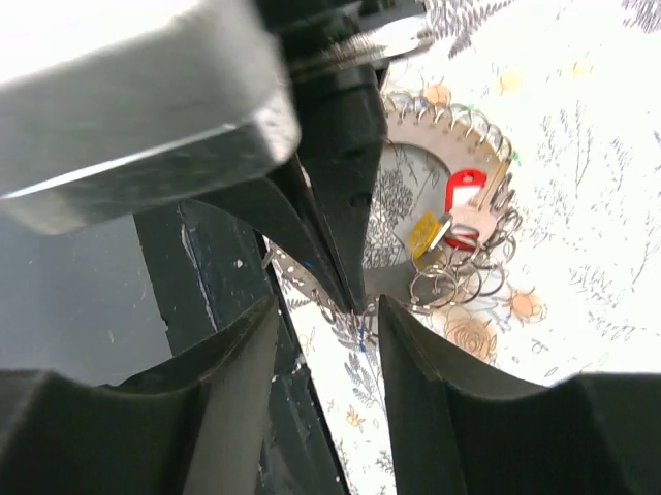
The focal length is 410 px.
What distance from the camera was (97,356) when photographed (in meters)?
0.398

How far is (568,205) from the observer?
225 mm

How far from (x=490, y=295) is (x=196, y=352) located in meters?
0.196

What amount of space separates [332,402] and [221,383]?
0.229 metres

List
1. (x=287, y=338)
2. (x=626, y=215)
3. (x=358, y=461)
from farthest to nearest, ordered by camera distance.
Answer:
(x=287, y=338) > (x=358, y=461) > (x=626, y=215)

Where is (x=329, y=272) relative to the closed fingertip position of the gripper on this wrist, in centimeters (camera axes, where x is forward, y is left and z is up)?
(1.7, -0.1, 1.1)

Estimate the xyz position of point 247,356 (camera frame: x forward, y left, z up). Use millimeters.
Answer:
(91, 19, -23)

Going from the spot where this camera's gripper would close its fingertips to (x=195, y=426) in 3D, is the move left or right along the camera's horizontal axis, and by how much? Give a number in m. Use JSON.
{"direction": "left", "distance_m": 0.018}

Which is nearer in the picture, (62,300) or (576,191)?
(576,191)

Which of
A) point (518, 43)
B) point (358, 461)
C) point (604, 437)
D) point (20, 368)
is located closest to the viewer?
point (604, 437)

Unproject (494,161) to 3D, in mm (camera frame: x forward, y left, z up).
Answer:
(237, -96, 53)

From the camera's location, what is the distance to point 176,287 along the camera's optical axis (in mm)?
350

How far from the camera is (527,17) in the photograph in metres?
0.235

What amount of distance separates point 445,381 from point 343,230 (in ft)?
0.264

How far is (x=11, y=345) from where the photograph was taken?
46.7cm

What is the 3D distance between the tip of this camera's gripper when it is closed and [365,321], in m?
0.131

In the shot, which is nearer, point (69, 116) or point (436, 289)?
point (69, 116)

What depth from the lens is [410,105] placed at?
0.864 feet

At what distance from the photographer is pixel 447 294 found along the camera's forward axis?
25.0 cm

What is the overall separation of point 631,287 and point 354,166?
18.6 cm

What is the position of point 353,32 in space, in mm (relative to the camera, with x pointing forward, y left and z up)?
(92, -5, 50)

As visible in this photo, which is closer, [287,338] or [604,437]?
[604,437]

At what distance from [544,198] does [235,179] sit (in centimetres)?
22.1

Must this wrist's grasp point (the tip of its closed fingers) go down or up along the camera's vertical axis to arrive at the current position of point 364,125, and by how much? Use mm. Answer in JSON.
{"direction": "up", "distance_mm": 49}

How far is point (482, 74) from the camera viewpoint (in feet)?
0.803

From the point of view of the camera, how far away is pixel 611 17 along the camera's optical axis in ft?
0.712

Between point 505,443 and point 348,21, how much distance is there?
88 mm
